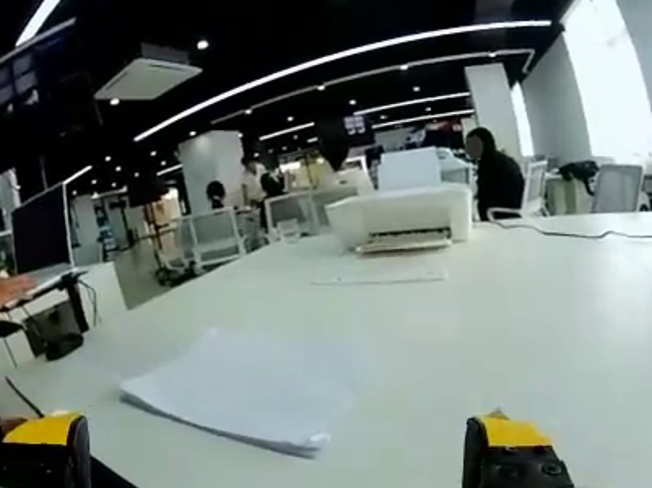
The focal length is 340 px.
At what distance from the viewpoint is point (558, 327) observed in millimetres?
364

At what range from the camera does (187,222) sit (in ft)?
11.253

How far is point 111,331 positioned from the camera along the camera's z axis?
629 millimetres

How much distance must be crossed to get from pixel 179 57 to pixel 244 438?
3656mm

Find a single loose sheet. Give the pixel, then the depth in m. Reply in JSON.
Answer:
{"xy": [368, 277], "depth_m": 0.733}

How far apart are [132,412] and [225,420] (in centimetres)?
13.3

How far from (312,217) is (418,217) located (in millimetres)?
1933

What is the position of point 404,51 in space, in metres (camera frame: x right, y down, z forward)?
(1.264, -2.899, 4.514)

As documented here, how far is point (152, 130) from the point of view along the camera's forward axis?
474.9 cm

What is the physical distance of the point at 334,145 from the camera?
3189mm

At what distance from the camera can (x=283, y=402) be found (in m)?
0.334

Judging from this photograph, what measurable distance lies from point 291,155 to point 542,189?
4222mm

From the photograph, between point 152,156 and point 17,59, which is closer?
point 17,59

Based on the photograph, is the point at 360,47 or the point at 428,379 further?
the point at 360,47

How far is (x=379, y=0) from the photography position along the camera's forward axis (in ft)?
9.605

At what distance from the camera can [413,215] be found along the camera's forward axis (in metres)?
0.943

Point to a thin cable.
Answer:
(633,238)

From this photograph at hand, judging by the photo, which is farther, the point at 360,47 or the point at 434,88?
the point at 434,88

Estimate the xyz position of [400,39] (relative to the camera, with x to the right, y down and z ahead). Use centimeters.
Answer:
(99.7, -249.7, 361.6)

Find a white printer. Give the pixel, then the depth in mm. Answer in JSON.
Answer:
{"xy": [399, 217], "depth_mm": 958}
